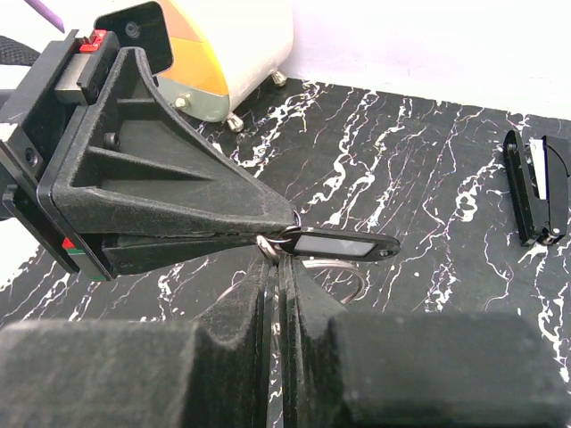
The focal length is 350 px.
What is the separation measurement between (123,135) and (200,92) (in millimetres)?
419

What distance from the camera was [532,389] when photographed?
30mm

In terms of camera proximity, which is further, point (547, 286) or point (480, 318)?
point (547, 286)

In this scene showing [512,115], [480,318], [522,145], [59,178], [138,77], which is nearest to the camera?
[480,318]

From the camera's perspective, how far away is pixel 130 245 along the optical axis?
137 millimetres

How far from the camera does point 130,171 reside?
0.134 metres

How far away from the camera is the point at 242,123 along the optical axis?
58.1 cm

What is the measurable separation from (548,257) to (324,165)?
0.290m

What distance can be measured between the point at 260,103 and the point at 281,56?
8.8 cm

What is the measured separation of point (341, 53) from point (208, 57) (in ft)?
0.753

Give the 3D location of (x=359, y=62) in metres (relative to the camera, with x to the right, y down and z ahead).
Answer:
(0.120, -0.251, 0.567)

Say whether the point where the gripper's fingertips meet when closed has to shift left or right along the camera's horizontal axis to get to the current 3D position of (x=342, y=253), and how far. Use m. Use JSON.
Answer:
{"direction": "right", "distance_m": 0.033}

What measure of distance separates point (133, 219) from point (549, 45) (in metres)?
0.513

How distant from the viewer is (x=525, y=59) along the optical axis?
1.442 ft

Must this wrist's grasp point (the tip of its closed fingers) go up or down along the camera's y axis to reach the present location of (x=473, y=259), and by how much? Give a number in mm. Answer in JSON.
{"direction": "down", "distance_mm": 30}

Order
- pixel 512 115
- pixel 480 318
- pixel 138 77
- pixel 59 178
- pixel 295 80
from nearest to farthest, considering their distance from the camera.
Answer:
pixel 480 318 → pixel 59 178 → pixel 138 77 → pixel 512 115 → pixel 295 80

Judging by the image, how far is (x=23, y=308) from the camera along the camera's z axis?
1.616ft

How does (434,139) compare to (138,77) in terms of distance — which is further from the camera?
(434,139)

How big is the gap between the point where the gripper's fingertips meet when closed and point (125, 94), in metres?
0.099

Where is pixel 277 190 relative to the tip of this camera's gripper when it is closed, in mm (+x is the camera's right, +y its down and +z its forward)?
(-4, -55, 355)

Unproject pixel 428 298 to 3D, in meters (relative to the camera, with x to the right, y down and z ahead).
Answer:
(0.153, 0.087, 0.374)

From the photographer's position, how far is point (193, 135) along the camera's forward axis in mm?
150

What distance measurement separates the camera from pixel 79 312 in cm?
46.6

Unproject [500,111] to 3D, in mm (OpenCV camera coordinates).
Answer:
(303, -149, 492)

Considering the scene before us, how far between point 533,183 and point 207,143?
410mm

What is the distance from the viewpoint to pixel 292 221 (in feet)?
0.449

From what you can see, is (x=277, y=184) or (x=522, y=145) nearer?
(x=522, y=145)
